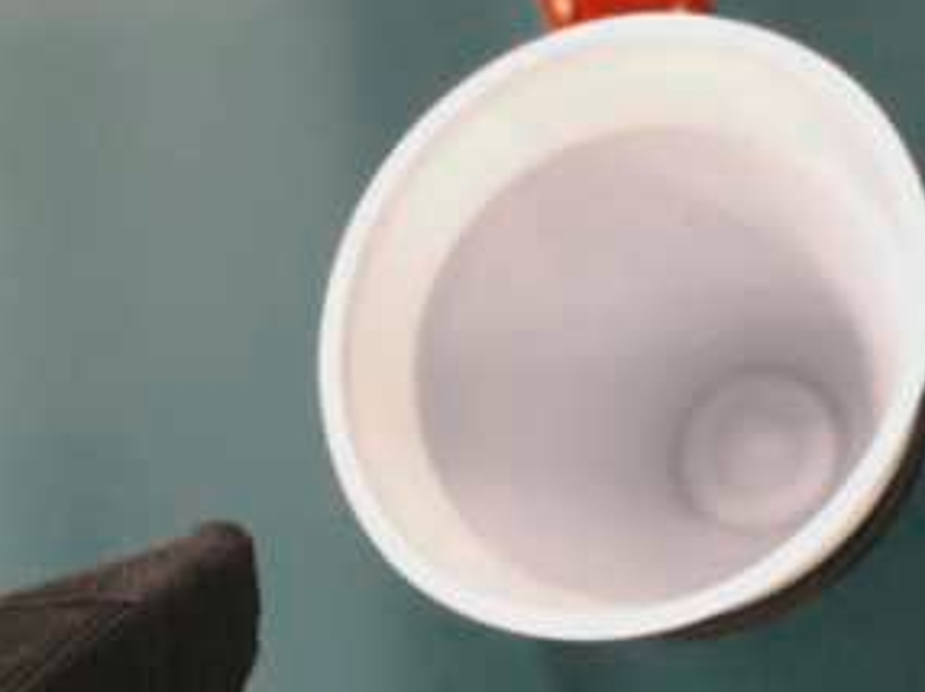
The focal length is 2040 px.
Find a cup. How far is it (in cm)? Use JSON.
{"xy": [635, 299], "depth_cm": 29.3}
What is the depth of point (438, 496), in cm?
25.6
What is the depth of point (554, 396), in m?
0.289
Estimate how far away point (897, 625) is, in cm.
32.4
